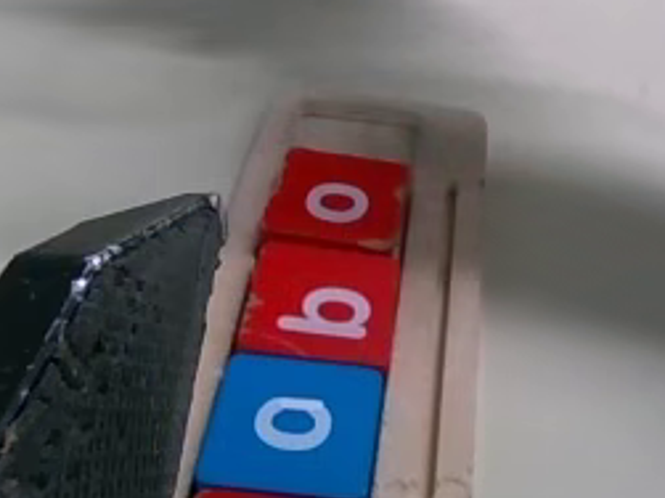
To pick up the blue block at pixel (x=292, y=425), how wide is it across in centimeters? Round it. 3 centimeters
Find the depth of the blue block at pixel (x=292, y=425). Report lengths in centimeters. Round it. 21 centimeters
